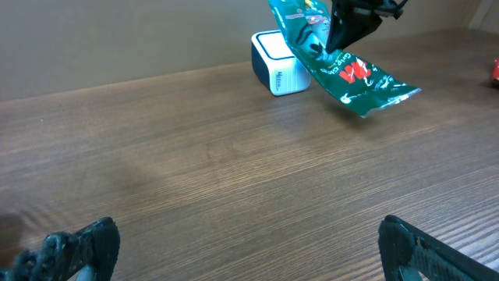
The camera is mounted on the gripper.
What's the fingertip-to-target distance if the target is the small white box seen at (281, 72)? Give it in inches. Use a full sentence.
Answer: The gap from the gripper tips to the small white box seen at (281, 72) is around 15.8 inches.
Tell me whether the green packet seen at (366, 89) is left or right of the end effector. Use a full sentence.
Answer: The green packet seen at (366, 89) lies to the gripper's right.
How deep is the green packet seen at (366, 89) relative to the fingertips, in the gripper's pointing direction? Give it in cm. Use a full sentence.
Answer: Measured along the approach axis, the fingertips are short of the green packet seen at (366, 89) by 29.1 centimetres.
